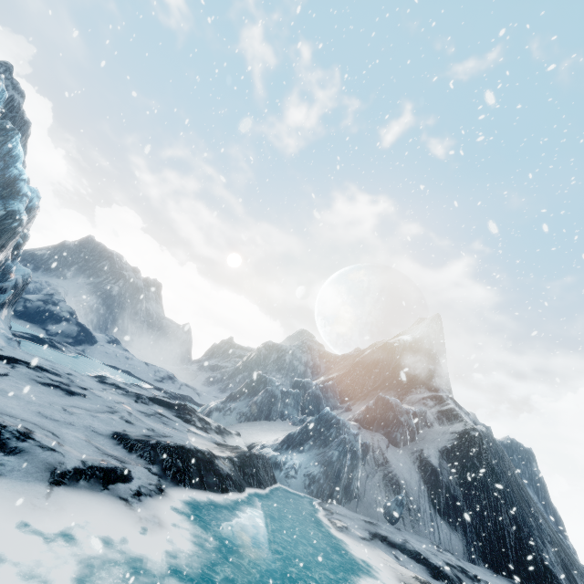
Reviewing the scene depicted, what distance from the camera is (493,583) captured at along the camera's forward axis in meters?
16.7

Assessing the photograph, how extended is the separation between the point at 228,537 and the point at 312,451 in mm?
15380

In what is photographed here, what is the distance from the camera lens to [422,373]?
4500 cm

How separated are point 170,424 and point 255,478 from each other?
7.39 meters

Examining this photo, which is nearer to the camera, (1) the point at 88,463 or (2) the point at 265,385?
(1) the point at 88,463

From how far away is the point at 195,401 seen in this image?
48125 mm

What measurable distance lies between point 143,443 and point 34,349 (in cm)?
2580

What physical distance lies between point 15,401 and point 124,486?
6.43 metres

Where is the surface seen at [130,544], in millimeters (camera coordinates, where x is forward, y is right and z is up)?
(6645, -3686, -5741)

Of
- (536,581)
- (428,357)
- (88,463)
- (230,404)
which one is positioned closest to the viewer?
(88,463)

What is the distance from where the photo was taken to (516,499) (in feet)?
80.3

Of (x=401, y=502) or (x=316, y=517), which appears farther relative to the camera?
(x=401, y=502)

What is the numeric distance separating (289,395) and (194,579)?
1322 inches

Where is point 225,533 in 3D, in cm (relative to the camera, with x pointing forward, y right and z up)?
(958, -217, -792)

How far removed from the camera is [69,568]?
5344 mm

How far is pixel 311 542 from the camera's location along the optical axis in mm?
12398

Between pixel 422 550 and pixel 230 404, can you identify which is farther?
pixel 230 404

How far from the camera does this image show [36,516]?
19.8 ft

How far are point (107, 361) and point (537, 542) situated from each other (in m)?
56.1

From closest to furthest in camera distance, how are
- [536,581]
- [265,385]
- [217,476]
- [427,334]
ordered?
[217,476] → [536,581] → [265,385] → [427,334]

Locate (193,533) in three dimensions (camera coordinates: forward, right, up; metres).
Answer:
(8.36, -2.81, -6.91)

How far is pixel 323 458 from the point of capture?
22.6 m

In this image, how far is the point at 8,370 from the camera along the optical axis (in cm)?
1390
